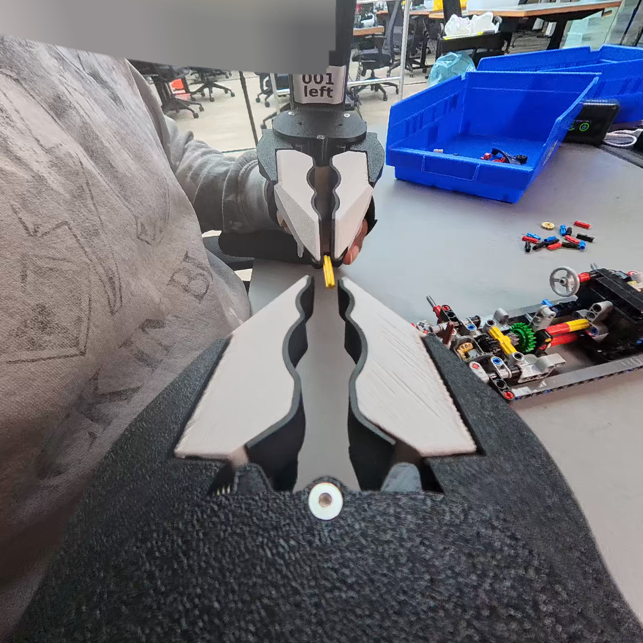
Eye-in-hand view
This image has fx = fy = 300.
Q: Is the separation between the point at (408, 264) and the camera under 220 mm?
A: no
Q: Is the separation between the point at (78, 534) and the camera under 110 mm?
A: yes
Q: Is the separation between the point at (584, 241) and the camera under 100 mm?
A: no
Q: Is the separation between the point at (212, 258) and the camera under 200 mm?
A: no
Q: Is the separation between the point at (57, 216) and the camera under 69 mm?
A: no
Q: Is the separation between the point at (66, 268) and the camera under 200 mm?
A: yes
